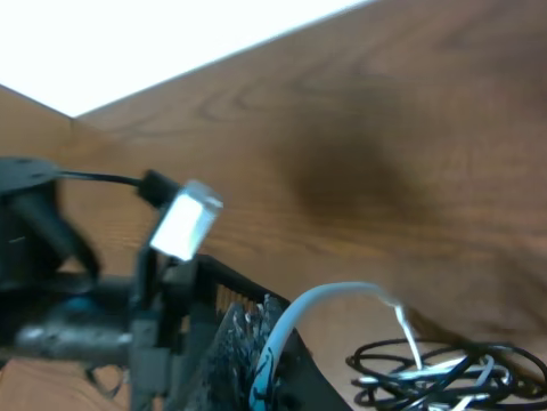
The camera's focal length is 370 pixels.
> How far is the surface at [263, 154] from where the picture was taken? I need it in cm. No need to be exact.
54
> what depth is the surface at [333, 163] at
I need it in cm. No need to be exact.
47
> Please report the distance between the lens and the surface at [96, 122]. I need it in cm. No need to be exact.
87
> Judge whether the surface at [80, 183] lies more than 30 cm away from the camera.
Yep
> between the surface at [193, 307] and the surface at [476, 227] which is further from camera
surface at [476, 227]
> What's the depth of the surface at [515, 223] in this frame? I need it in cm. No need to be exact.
35
